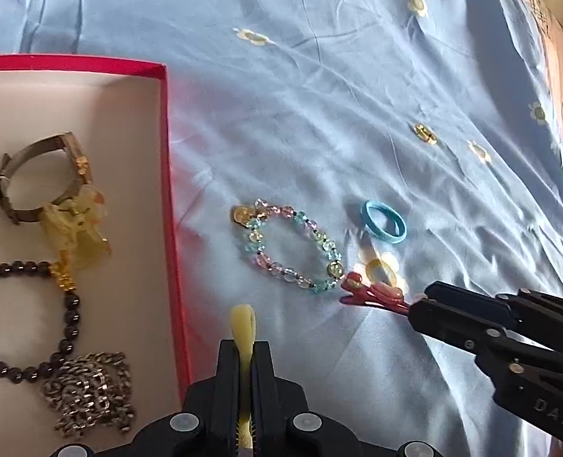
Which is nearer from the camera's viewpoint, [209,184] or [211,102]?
[209,184]

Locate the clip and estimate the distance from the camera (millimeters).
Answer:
(370, 296), 211 millimeters

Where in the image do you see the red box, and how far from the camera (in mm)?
[141, 203], 202 mm

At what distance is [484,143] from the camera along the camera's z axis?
1.636 feet

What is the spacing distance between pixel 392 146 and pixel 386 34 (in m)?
0.28

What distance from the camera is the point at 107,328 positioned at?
153mm

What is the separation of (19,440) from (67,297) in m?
0.07

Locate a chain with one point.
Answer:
(92, 394)

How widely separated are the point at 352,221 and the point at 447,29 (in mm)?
532

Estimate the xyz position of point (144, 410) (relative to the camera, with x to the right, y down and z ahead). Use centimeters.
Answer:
(-6.0, 8.0, 13.8)

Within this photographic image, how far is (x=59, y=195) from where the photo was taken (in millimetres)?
168

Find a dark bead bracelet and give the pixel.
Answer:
(21,321)

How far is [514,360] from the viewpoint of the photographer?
0.428 ft

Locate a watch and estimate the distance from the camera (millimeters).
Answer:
[48, 180], 186 millimeters

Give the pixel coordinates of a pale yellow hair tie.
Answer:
(243,330)

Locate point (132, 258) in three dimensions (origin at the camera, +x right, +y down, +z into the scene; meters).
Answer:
(-0.079, 0.015, 0.179)

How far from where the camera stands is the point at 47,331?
0.454 feet

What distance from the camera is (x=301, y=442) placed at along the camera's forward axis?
0.07 m

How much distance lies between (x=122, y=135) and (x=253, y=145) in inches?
3.90

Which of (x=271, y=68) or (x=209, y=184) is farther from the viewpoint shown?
(x=271, y=68)

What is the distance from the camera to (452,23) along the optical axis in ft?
1.82

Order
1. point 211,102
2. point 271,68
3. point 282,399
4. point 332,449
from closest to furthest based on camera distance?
point 332,449
point 282,399
point 211,102
point 271,68

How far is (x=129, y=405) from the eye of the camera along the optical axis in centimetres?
13.5
